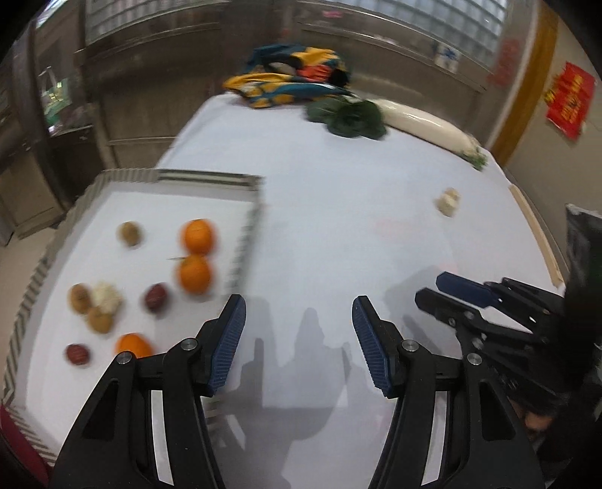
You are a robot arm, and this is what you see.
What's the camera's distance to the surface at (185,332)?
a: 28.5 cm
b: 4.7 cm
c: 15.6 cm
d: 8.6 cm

c: 15.6 cm

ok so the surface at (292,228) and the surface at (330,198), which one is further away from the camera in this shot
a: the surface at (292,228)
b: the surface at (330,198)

b: the surface at (330,198)

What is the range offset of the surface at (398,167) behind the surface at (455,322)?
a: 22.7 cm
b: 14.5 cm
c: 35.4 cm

a: 22.7 cm

